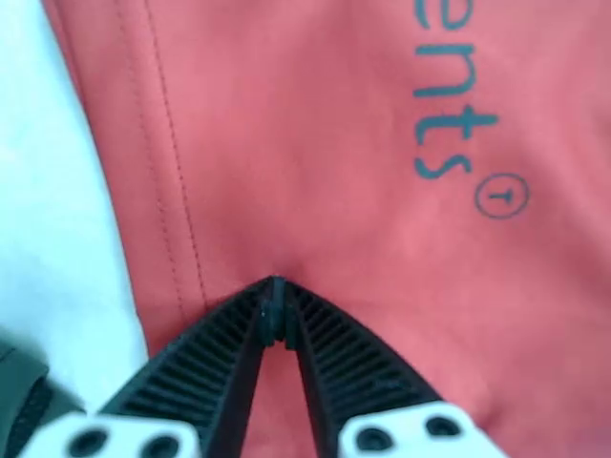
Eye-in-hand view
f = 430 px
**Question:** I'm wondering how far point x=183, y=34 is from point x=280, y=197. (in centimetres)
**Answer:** 4.8 cm

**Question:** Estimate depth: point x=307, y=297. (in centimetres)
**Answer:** 11.8 cm

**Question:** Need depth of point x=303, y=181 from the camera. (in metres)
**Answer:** 0.121 m

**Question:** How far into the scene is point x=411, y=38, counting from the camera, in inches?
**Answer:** 4.5 in

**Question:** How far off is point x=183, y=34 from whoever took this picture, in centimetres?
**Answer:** 11.0 cm

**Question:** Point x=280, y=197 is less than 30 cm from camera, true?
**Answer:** Yep

